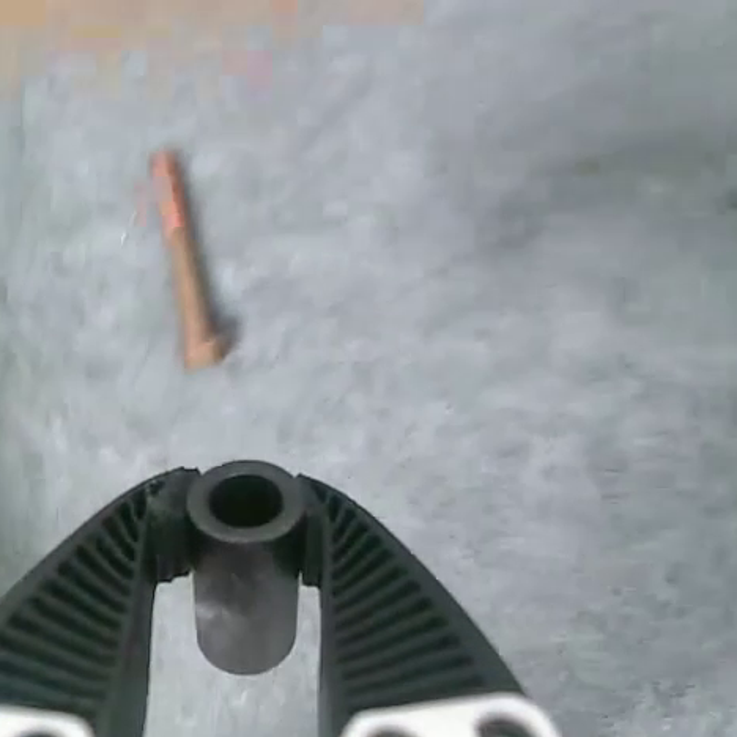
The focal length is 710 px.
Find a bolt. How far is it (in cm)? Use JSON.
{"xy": [185, 260], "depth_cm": 25.6}
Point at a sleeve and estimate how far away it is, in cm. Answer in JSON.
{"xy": [244, 575], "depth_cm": 11.7}
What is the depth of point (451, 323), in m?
0.259
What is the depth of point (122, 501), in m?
0.119
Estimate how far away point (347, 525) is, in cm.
11.8
